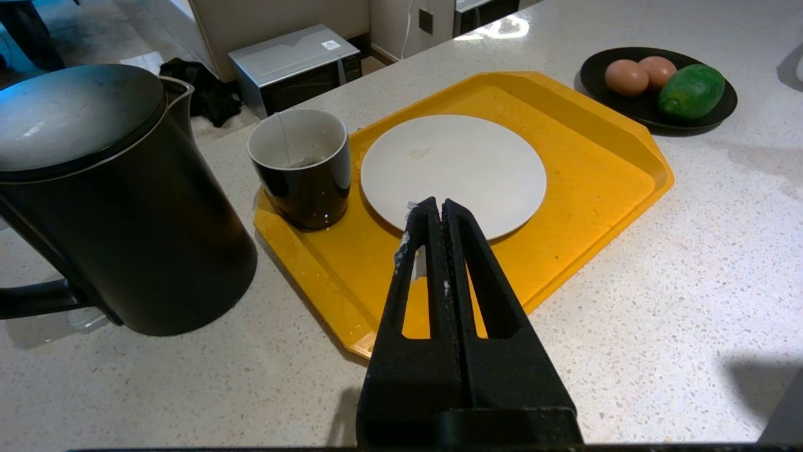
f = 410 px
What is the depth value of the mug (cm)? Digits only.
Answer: 42.4
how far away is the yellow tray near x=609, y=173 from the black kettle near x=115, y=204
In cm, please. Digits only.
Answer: 48.8
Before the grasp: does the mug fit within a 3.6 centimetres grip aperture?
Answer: No
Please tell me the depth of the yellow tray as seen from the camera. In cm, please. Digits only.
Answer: 48.3
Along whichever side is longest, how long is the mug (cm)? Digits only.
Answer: 12.0
